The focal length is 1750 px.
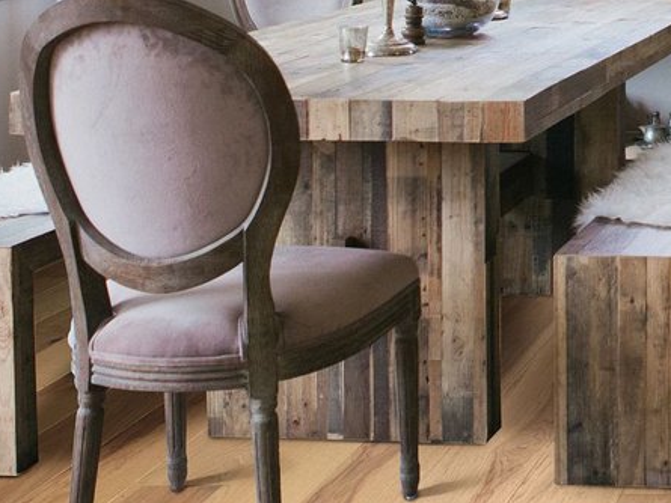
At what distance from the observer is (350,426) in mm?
3325

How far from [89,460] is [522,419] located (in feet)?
3.78

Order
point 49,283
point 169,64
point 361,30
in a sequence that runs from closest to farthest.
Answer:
point 169,64 < point 361,30 < point 49,283

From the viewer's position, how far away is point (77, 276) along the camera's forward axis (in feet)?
8.32

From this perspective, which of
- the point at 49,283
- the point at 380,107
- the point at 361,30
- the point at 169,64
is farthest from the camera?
the point at 49,283

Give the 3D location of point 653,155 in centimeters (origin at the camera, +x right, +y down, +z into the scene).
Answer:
(72, -21, 395)

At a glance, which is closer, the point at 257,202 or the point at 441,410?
the point at 257,202

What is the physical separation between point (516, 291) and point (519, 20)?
28.0 inches

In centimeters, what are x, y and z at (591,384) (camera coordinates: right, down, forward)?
(44, 23, 301)

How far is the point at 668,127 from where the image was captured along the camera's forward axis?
5768mm

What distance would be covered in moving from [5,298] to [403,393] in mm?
733

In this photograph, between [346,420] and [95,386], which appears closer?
[95,386]

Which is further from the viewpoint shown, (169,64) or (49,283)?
(49,283)

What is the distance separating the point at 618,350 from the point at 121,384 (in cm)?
93

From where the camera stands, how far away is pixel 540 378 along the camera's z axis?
3735 mm

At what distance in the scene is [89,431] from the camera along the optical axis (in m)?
2.57

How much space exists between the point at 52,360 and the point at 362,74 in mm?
1194

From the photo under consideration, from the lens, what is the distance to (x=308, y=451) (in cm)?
328

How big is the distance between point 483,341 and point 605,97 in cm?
126

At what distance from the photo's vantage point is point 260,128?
2.39 metres

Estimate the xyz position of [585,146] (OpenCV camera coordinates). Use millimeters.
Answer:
(620, -259, 4353)

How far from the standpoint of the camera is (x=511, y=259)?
449 centimetres

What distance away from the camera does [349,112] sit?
2863 mm
